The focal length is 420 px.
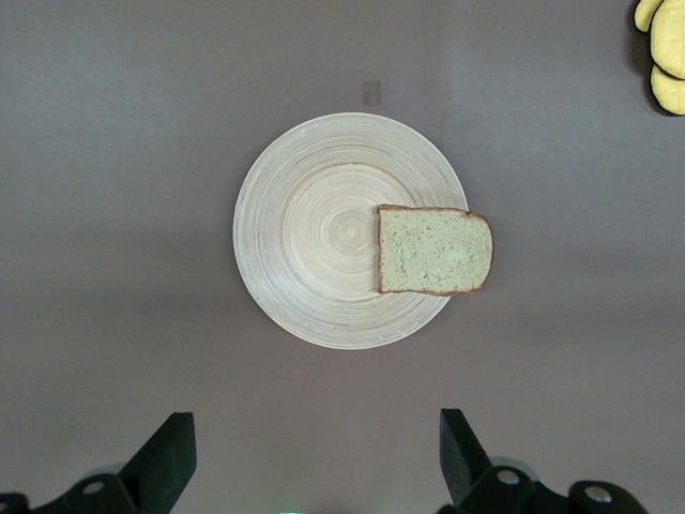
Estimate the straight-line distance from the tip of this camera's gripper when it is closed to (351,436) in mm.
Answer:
505

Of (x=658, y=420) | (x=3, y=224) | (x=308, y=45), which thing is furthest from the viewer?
(x=658, y=420)

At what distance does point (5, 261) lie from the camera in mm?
563

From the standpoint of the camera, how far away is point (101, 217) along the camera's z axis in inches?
21.74

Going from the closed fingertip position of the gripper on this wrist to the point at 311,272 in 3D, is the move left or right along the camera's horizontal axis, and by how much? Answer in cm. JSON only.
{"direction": "left", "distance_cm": 3.5}

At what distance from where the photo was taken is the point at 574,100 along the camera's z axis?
20.68 inches

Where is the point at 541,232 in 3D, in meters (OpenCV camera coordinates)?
(0.266, -0.039, 0.563)

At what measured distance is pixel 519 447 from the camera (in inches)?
24.92

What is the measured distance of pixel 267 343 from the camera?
0.596 meters

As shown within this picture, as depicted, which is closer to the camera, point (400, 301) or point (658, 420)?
point (400, 301)

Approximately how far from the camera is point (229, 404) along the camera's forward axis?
0.614 meters

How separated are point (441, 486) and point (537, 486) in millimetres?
630

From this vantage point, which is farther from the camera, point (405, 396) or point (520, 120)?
point (405, 396)

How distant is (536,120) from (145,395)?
0.667 metres

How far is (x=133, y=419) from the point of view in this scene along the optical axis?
0.617m

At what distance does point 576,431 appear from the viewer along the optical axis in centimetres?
62.8

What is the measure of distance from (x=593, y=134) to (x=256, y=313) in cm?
51.1

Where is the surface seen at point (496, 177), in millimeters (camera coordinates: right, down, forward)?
(199, -112, 548)

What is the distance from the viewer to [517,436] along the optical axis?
2.063 ft

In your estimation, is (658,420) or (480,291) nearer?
(480,291)

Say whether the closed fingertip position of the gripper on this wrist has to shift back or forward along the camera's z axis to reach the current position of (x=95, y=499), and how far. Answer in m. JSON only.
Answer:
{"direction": "back", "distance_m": 0.066}

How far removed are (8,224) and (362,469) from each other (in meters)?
0.613

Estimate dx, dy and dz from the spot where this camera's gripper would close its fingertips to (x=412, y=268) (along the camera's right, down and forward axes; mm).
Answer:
(95, -54, 366)

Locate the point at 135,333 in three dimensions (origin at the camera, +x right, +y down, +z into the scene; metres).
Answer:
(-0.300, 0.102, 0.588)

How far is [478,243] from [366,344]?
0.195 meters

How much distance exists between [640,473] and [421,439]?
35.2 cm

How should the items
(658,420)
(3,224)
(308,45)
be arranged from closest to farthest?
1. (308,45)
2. (3,224)
3. (658,420)
